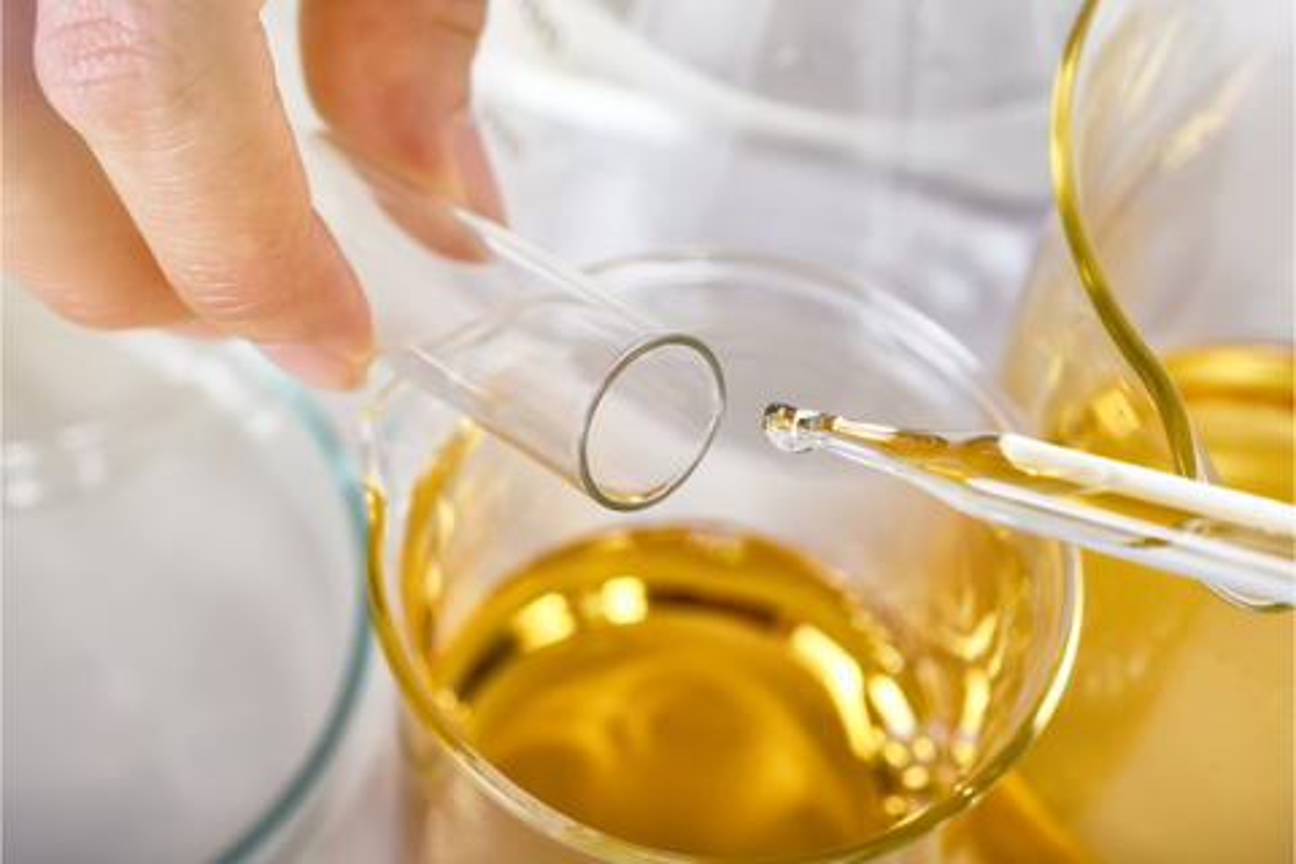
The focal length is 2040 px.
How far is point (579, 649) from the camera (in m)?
0.20
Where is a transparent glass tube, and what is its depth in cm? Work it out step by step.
Location: (519, 336)
Edge pixels: (303, 152), (692, 465)
Size in the image = √((692 − 303)² + (465 − 152)²) = 499 px
Physical size ≈ 4.2 cm
Distance from the camera = focal length × physical size ÷ size in the image = 2040 × 4.2 ÷ 499 = 17.2 cm
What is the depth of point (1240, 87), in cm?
19.4
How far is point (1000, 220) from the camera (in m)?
0.24
